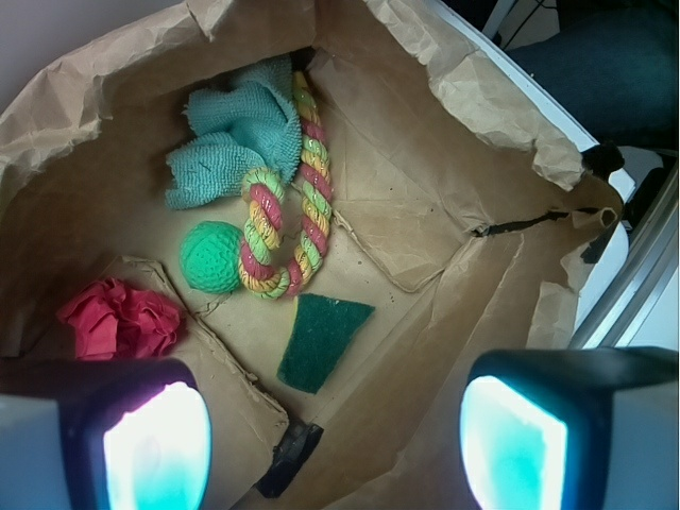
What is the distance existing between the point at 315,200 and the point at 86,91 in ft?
0.420

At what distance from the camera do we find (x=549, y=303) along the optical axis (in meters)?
0.103

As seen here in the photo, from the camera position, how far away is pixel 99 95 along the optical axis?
0.127m

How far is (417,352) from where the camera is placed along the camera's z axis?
213 mm

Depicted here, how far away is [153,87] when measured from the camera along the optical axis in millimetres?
163

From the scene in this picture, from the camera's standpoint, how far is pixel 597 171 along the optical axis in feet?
0.330

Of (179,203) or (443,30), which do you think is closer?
(443,30)

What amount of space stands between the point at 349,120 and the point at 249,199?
0.093 meters

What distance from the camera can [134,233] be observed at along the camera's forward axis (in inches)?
8.57

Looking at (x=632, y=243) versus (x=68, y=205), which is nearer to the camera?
(x=68, y=205)

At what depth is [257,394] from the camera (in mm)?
215

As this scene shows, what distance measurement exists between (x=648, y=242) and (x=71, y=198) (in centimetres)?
37.9

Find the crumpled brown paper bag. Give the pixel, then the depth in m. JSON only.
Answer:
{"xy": [446, 244], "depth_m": 0.231}

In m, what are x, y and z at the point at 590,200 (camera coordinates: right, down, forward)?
(0.081, -0.018, 0.101)

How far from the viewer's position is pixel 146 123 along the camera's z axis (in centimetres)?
19.1

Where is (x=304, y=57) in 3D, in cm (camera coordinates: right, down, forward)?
(-1.1, -12.4, 21.2)

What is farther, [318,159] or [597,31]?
[597,31]

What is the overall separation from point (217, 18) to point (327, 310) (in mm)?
149
